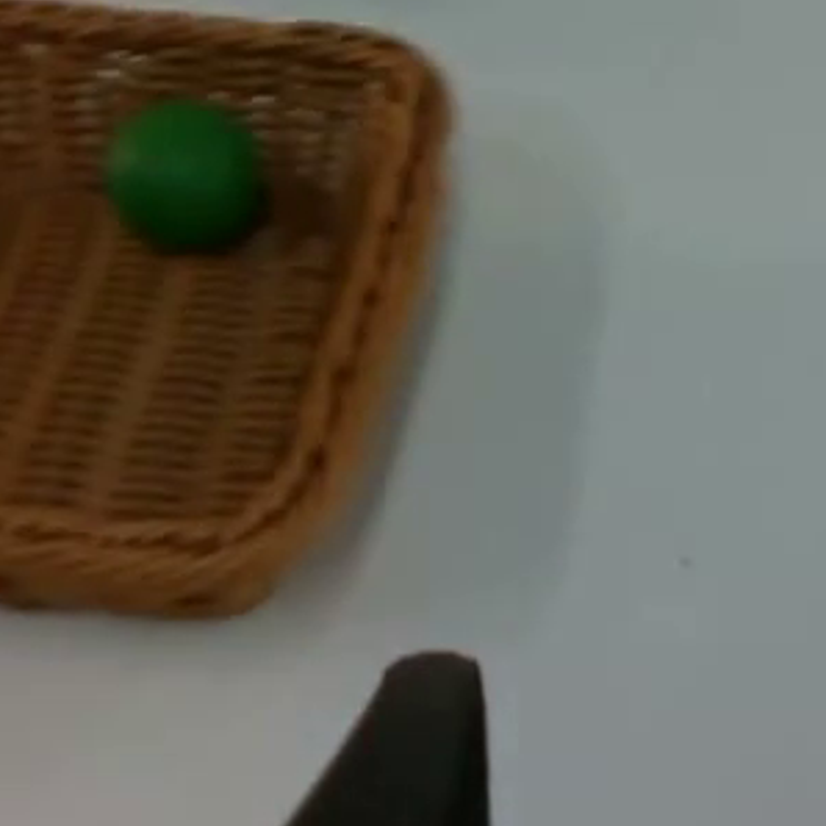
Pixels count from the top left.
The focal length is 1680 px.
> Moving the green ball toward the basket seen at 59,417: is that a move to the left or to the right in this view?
left
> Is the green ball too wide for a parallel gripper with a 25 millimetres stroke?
Yes.
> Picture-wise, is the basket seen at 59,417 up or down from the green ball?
down
